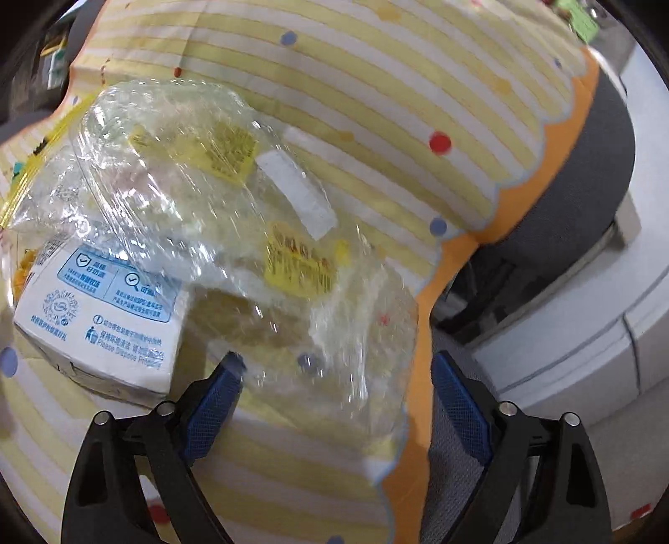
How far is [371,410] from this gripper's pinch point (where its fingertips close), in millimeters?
40

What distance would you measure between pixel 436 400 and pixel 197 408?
0.498ft

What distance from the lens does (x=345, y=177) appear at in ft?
0.583

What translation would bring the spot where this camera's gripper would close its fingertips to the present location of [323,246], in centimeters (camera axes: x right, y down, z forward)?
(-0.8, -5.7, 0.7)

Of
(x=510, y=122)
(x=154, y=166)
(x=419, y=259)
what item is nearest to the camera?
(x=154, y=166)

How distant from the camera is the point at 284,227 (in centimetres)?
11.9

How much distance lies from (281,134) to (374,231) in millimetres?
105

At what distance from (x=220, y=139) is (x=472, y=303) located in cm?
25.4

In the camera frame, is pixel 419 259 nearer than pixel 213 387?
No

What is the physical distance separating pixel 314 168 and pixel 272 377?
0.143 m

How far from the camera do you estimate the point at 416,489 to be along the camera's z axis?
10.8 cm

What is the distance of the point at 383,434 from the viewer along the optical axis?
0.416ft

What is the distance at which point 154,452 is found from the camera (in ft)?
0.154

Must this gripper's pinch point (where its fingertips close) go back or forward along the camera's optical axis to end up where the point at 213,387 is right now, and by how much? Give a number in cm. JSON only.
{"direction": "back", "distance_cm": 4.7}

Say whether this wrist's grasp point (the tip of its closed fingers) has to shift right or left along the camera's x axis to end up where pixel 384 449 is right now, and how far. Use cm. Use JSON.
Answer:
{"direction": "right", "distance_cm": 2.5}

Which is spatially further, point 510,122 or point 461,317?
point 461,317

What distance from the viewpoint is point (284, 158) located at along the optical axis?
0.454ft

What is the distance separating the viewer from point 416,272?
0.707 feet

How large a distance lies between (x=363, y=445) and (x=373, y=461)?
1.1 centimetres

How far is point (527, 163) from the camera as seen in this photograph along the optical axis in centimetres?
13.3

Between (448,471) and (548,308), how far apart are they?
0.439 metres

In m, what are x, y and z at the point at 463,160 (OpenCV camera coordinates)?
(0.085, -0.084, 0.144)

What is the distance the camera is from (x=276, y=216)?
11.7 cm

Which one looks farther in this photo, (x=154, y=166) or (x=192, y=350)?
(x=192, y=350)

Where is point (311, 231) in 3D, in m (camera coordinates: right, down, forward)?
(-0.014, -0.028, 0.133)

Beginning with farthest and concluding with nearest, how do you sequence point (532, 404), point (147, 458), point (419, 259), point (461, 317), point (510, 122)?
point (532, 404) > point (461, 317) > point (419, 259) > point (510, 122) > point (147, 458)

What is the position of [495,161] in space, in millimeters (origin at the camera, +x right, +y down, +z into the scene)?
(110, -86, 139)
